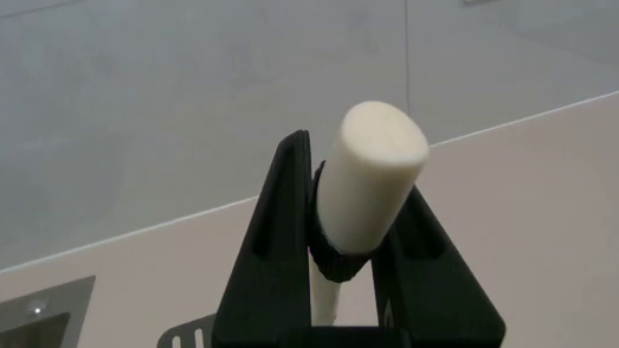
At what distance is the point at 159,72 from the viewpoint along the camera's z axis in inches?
19.70

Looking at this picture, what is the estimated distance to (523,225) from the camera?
1.652 ft

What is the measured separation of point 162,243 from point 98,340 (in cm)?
16.1

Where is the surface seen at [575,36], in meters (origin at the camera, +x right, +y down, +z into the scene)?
(0.431, -0.224, 0.623)

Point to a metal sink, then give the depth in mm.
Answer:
(0, 321), 526 mm

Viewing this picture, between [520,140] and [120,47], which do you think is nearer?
[120,47]

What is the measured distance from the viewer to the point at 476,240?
1.620 feet

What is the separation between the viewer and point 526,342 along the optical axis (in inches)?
15.28

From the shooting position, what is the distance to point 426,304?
0.073m

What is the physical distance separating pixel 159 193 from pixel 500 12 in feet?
1.923

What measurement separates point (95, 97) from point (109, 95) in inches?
0.70

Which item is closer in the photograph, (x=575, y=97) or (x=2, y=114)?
(x=2, y=114)

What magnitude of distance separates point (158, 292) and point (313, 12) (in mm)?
425

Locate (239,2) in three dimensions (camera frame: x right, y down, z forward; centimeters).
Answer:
(-8.8, -21.2, 47.6)

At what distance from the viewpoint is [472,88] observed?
63.4 cm

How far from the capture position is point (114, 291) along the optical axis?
1.760ft

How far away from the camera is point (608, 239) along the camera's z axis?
0.464 m
